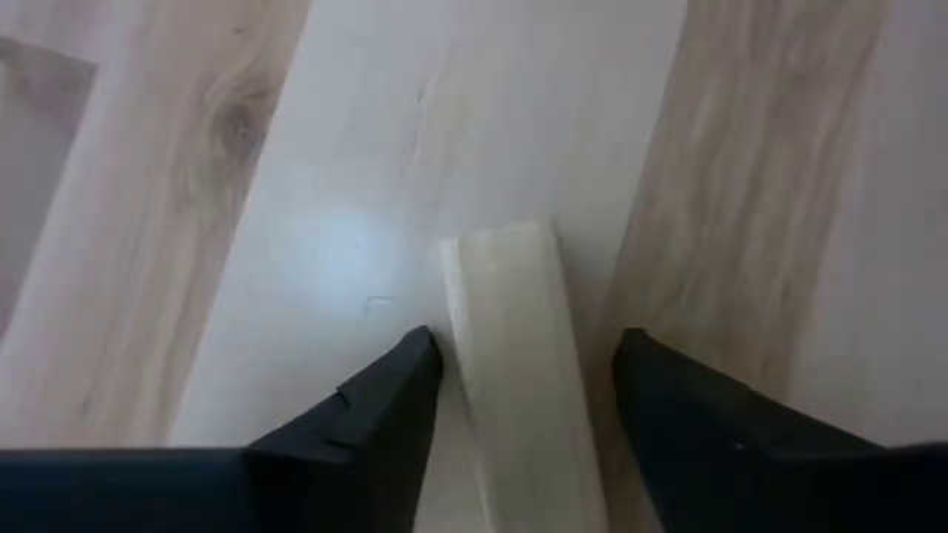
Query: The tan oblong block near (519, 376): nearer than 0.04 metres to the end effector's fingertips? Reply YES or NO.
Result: YES
